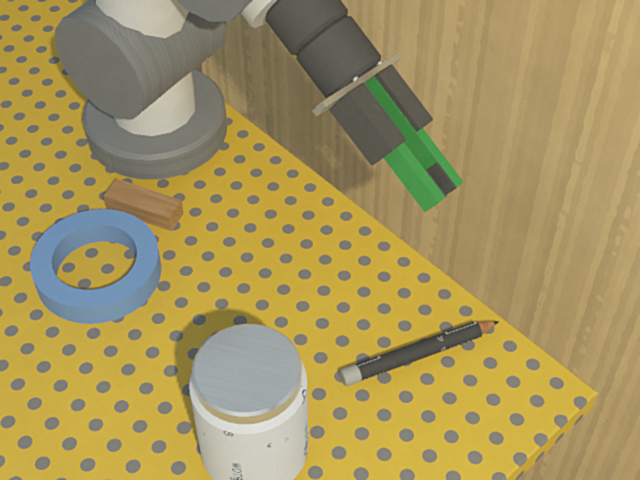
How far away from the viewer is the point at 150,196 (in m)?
0.995

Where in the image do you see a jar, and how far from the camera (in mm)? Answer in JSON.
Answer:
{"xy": [250, 404], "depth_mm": 731}

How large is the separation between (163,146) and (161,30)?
5.09 inches

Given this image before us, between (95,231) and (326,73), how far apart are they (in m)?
0.281

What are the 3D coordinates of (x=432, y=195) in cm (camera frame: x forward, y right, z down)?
(84.5, 9.1, -3.6)

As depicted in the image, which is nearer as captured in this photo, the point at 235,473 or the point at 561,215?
the point at 235,473

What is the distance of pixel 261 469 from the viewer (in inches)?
30.70

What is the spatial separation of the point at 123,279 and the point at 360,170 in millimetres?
545

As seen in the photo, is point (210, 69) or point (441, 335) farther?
point (210, 69)

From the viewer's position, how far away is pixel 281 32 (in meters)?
0.847

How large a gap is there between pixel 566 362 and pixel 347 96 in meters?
0.586

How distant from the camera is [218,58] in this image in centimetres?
153.8

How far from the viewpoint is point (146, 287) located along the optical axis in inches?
36.53

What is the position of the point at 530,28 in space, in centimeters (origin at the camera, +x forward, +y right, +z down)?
(101.8, 20.4, -20.5)

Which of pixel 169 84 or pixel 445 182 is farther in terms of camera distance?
pixel 169 84

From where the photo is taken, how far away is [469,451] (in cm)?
84.1

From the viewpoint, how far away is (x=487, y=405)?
2.848 feet

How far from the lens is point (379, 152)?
2.763ft
